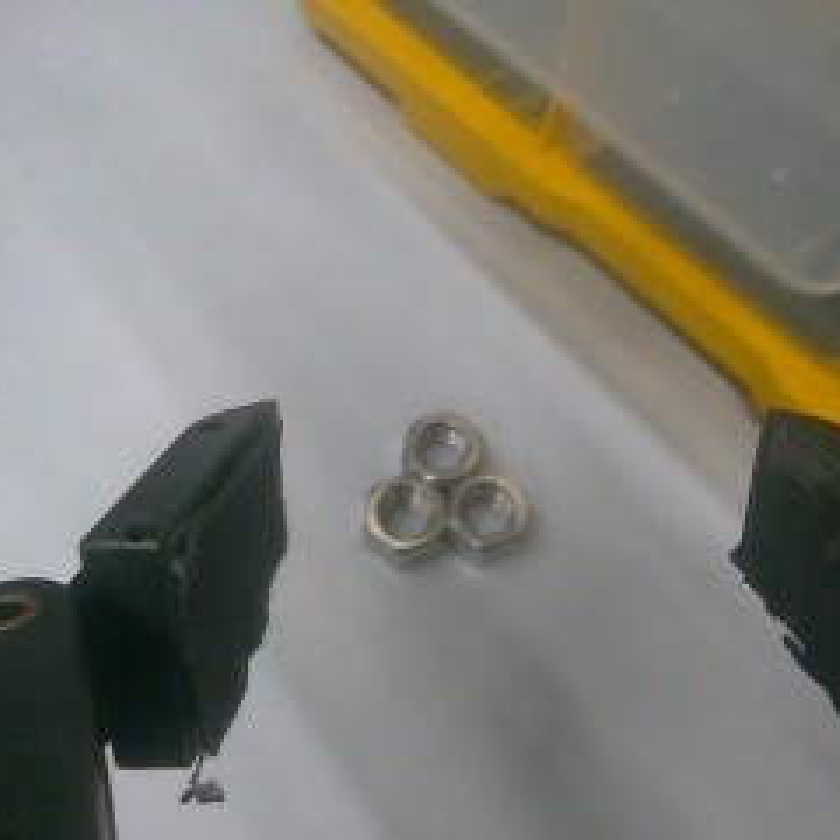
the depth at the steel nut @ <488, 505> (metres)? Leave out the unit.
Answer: 0.21
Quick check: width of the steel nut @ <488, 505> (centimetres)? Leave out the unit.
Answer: 2
